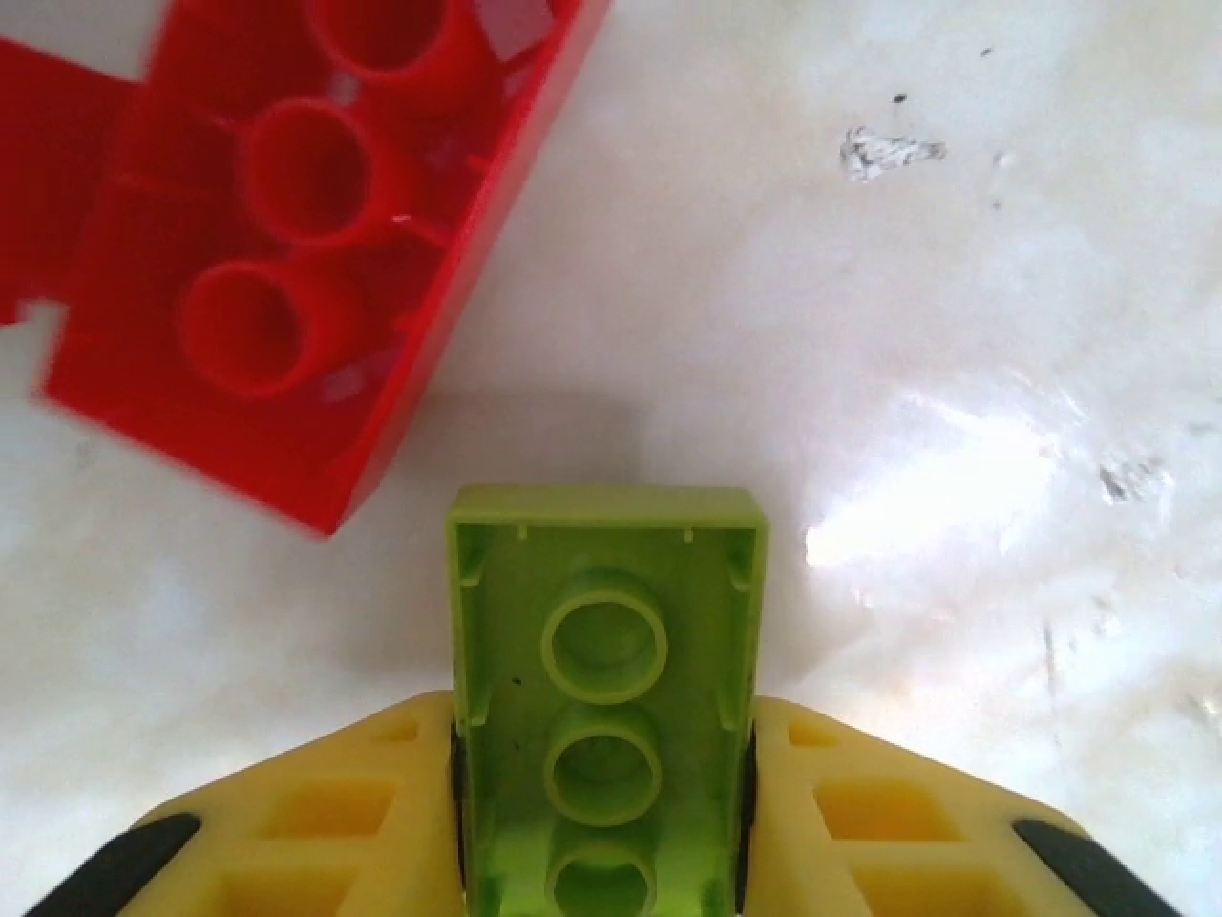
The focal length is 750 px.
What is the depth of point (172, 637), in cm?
10.5
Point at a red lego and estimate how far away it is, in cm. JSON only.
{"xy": [260, 224], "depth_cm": 7.4}
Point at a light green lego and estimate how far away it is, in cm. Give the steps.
Pixel: (604, 600)
Edges: (457, 701), (751, 701)
Apparent span = 751 - 457 = 294 px
Physical span: about 3.1 cm
Depth = focal length * physical span / apparent span = 750 * 3.1 / 294 = 7.9 cm
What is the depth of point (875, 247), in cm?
9.0
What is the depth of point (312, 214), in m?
0.071
